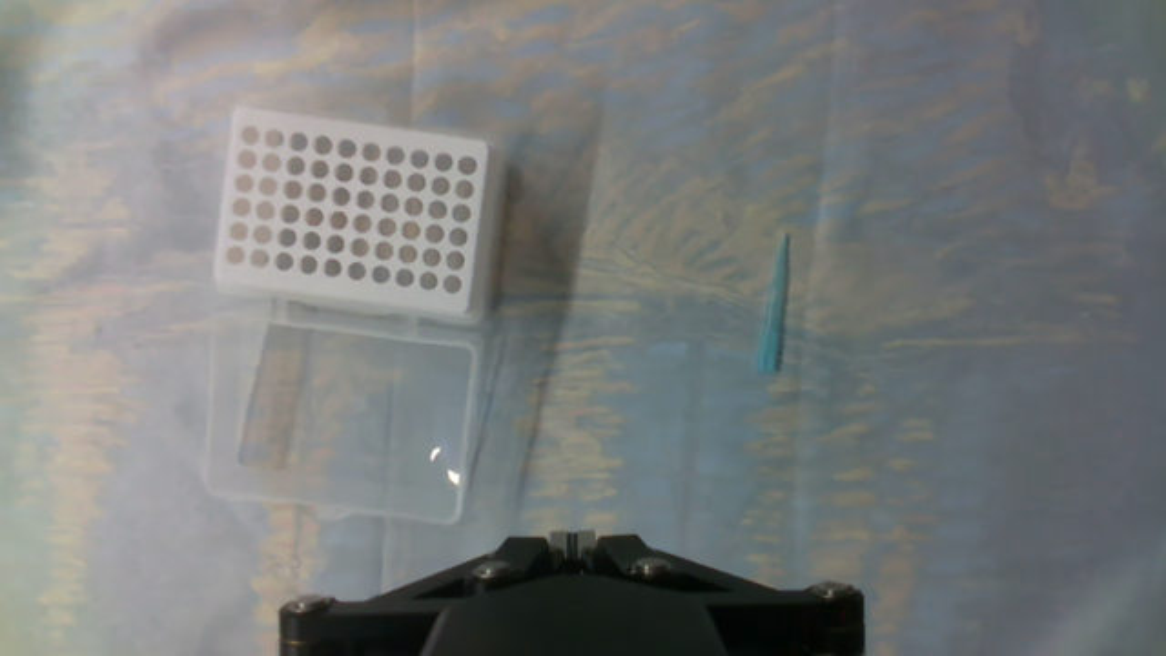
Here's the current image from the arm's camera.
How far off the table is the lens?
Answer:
The camera is at 408 millimetres.
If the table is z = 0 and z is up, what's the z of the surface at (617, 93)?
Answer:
It's 0 millimetres up.
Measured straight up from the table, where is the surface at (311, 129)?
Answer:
Its height is 53 millimetres.
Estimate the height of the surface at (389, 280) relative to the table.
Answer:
Its height is 53 millimetres.
